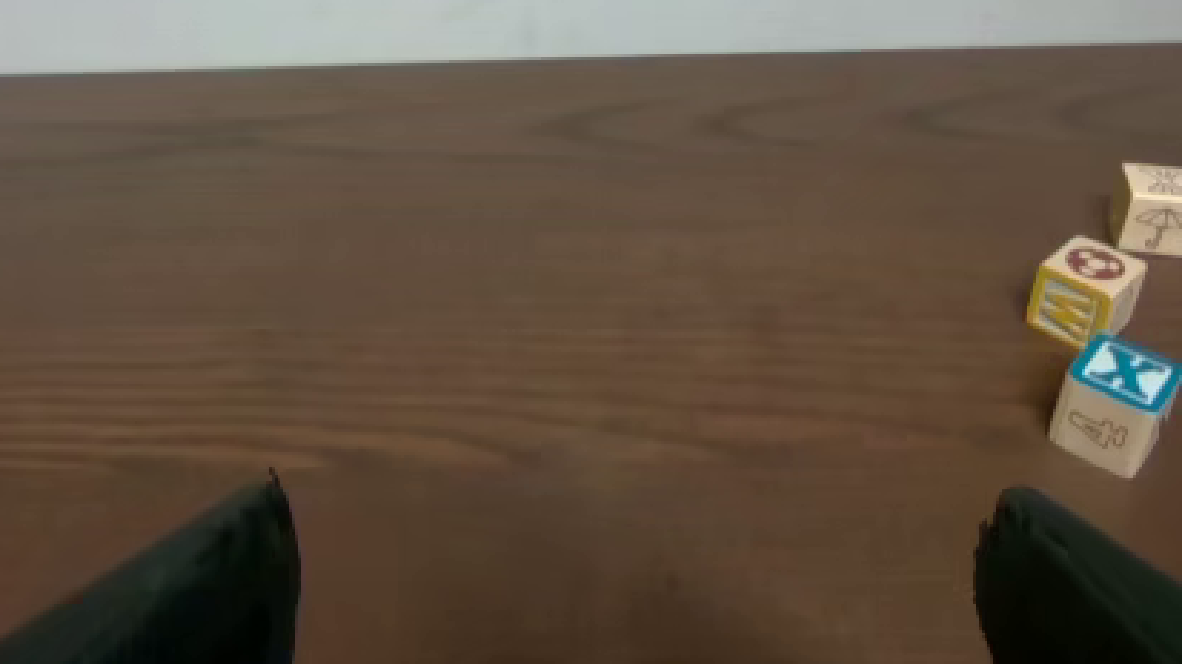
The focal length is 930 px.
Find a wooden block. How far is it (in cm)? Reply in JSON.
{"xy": [1086, 284], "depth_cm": 34.5}
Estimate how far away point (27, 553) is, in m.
0.290
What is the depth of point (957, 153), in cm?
49.0
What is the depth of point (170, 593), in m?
0.073
